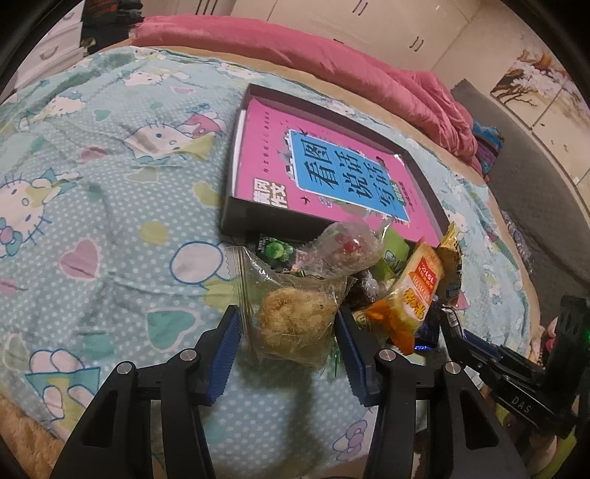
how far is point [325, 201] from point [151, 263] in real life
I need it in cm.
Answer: Approximately 16.4 centimetres.
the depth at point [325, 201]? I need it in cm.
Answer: Approximately 21.9 centimetres.
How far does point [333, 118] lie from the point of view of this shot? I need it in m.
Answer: Approximately 0.305 metres.
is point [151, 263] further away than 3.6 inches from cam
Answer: Yes.
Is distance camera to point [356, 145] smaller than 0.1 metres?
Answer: No.
